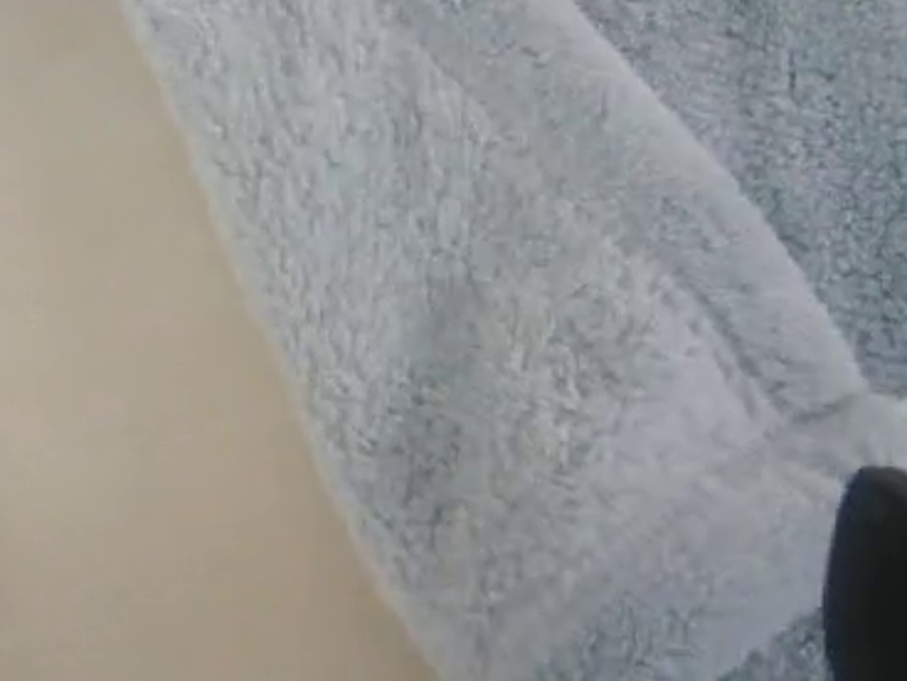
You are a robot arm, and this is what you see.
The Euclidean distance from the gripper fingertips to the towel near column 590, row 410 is 3.1 in.
